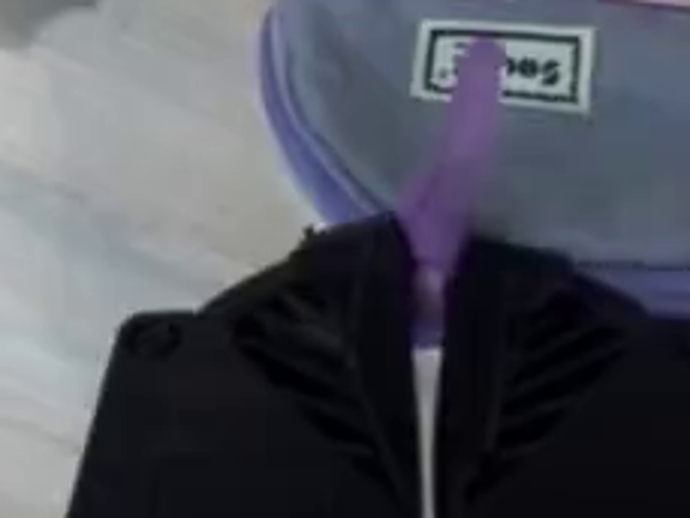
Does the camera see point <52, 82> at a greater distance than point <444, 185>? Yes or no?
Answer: yes
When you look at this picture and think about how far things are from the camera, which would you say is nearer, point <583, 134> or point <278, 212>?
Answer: point <583, 134>
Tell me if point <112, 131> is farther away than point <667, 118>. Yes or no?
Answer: yes
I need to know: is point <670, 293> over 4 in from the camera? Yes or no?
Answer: yes
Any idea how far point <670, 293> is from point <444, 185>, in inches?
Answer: 2.0
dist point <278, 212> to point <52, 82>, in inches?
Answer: 3.1
